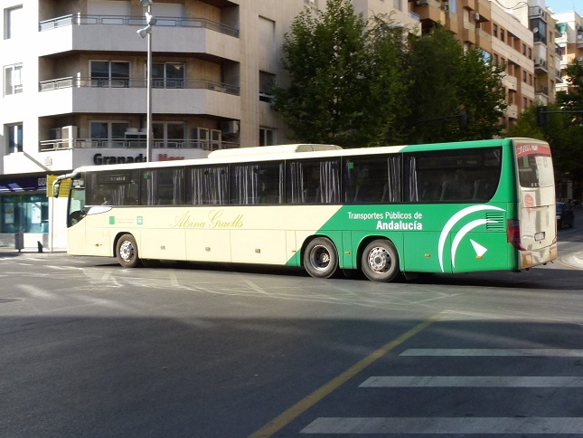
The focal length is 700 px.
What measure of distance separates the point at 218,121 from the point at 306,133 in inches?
173

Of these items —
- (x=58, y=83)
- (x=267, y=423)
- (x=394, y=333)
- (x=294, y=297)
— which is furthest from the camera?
(x=58, y=83)

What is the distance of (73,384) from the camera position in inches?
272

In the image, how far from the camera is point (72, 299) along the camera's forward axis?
44.2 ft

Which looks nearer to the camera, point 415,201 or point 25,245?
point 415,201

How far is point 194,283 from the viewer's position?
53.7 ft

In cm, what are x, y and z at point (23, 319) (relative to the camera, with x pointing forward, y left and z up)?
(1116, 422, -159)

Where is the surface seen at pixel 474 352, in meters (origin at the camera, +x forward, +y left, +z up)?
(7.83, -2.05, -1.49)

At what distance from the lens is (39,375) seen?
24.1 feet

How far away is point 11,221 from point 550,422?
3687 cm

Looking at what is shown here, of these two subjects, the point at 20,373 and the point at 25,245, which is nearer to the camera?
the point at 20,373

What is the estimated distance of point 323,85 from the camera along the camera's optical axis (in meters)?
32.7

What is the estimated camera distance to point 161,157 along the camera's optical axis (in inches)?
1282

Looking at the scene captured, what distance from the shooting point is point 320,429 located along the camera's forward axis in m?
5.24

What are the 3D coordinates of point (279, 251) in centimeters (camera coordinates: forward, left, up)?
(1796, 30, -82)

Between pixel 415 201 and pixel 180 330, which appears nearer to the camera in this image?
pixel 180 330

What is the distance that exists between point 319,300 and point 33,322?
4.83 meters

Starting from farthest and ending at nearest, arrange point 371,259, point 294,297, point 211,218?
point 211,218 → point 371,259 → point 294,297

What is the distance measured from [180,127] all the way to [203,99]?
2.04 meters

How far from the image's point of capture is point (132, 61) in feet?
109

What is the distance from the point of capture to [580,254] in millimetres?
23493

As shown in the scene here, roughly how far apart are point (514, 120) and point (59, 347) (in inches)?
2620

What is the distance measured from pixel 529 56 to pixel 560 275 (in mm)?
66899
